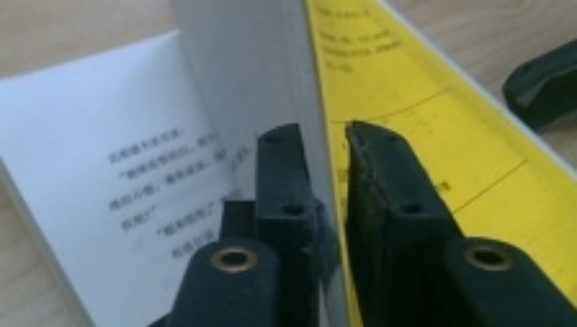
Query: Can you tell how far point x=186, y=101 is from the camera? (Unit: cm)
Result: 17.0
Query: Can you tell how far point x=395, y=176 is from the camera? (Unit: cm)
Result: 8.6
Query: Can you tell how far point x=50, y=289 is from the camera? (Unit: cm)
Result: 14.2
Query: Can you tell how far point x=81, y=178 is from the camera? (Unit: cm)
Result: 14.7
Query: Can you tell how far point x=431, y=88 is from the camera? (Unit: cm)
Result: 19.5
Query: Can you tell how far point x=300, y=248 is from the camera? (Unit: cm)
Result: 7.8
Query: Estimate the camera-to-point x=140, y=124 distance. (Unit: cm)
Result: 16.1
